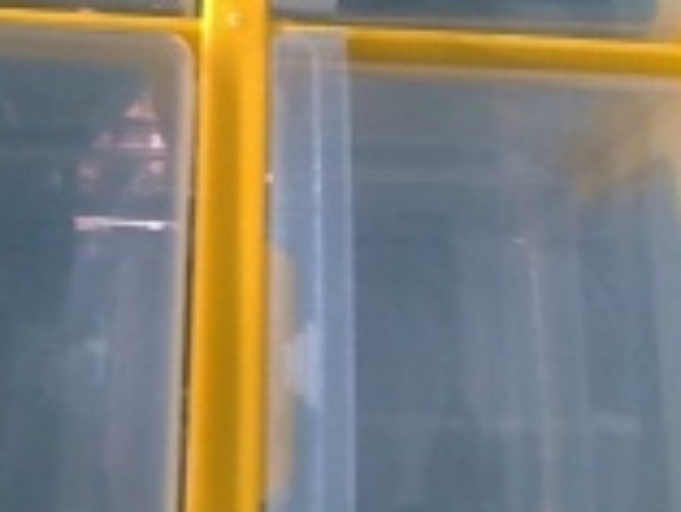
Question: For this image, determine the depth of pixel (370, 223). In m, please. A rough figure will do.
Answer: 0.17 metres

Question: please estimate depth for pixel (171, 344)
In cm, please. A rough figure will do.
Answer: 16 centimetres

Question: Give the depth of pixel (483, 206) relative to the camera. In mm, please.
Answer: 175 millimetres

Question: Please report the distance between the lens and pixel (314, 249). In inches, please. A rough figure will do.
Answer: 6 inches

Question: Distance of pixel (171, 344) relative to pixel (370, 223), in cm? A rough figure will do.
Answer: 4 centimetres

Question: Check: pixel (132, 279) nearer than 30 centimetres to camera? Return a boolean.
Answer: true

